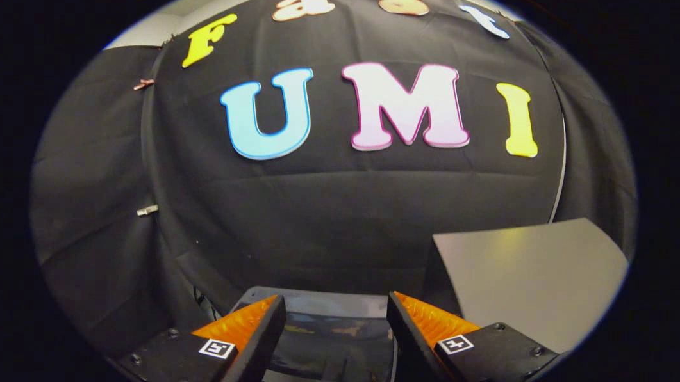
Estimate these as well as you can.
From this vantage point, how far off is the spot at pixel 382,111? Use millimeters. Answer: The camera is 526 millimeters from the spot at pixel 382,111.
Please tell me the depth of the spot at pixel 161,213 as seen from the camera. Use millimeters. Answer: 669 millimeters or so.
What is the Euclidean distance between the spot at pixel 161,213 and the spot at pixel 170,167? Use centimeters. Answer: About 24.3 centimeters.
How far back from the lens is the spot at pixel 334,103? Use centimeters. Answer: The spot at pixel 334,103 sits about 53.4 centimeters away.
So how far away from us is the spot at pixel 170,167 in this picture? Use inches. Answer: About 25.0 inches from the camera.
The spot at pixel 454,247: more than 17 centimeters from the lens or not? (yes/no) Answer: Yes
